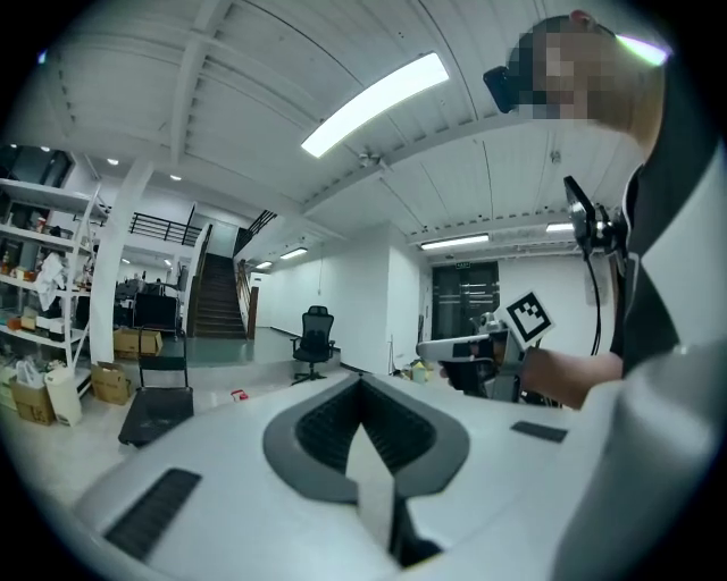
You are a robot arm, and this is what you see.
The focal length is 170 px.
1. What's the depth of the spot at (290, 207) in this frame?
2535 mm
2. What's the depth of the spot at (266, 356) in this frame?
2590 mm
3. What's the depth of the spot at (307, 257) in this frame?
4710 mm
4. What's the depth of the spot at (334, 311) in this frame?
3692 mm
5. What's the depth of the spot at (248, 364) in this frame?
2084 mm
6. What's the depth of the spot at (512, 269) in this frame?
3608 mm
